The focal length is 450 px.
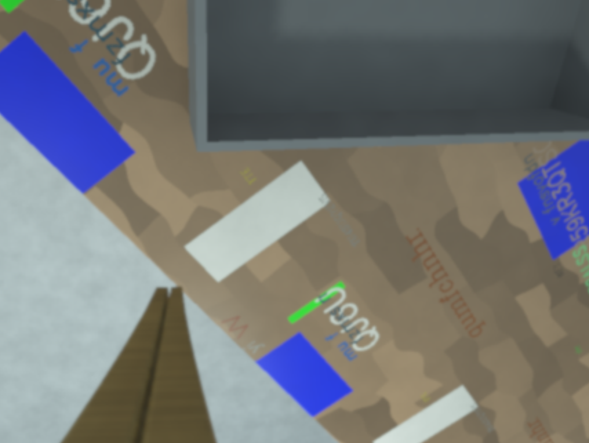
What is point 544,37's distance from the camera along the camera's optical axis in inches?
12.92

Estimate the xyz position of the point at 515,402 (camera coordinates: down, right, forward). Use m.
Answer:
(0.185, 0.225, 0.518)

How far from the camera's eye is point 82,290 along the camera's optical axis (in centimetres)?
103.0

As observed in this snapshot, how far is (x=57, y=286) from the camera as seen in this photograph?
1008 millimetres

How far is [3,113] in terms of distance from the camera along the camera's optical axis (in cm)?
25.2

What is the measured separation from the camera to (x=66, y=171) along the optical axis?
0.279 metres

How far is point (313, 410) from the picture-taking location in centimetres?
44.6

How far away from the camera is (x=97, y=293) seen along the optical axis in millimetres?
1045

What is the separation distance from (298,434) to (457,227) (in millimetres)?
1257

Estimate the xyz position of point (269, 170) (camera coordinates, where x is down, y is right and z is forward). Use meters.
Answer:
(-0.037, -0.019, 0.320)

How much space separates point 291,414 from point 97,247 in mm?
796

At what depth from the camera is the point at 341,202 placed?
0.348m
